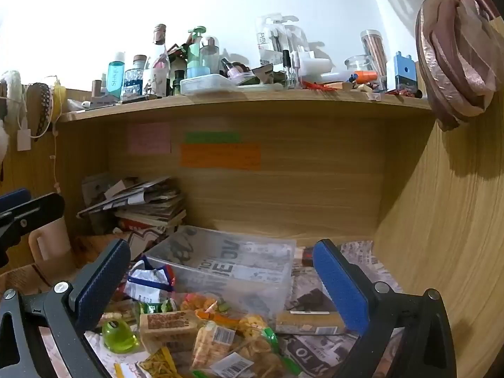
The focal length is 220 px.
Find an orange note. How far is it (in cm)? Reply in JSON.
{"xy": [244, 156], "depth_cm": 51.8}
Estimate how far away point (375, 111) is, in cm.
30.4
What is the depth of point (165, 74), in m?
0.35
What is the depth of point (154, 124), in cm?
56.3
